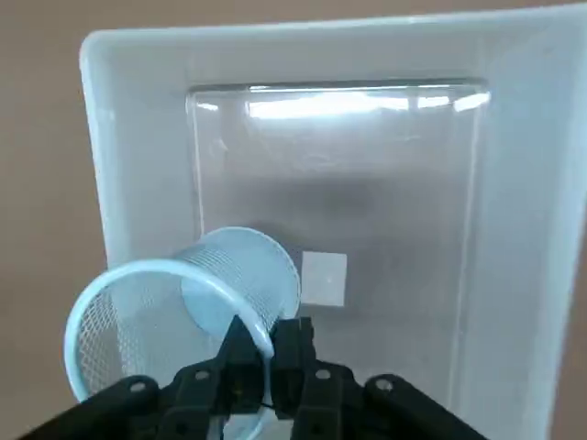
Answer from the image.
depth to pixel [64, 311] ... 32 centimeters
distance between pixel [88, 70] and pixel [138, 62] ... 3 centimeters
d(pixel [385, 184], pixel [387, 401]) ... 20 centimeters
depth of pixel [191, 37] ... 16 centimeters
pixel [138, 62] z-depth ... 19 centimeters
